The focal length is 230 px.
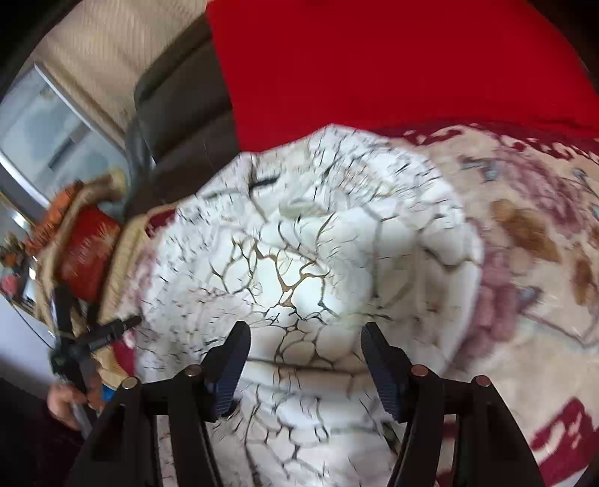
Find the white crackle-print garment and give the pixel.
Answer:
[300,262]

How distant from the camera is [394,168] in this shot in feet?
0.671

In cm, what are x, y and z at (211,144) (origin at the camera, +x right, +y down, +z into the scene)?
(-21.6, -27.7, 46.2)

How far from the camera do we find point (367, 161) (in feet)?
0.736

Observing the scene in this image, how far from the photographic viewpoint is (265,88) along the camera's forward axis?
1.159 ft

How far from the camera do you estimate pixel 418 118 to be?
0.303 m

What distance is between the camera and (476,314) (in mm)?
141

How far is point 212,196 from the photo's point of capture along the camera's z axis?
38.8cm

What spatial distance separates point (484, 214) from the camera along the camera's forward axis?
0.563 ft

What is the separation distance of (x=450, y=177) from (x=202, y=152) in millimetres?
523

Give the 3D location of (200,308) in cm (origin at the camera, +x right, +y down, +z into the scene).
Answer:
(-13.5, 6.2, 27.8)

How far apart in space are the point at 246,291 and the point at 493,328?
0.250 metres

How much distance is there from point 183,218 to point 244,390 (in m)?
0.369

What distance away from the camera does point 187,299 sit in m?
0.302

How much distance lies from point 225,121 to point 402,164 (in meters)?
0.424

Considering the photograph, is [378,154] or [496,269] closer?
[496,269]

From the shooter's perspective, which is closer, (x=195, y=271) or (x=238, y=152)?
(x=195, y=271)

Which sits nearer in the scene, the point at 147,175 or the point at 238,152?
the point at 238,152
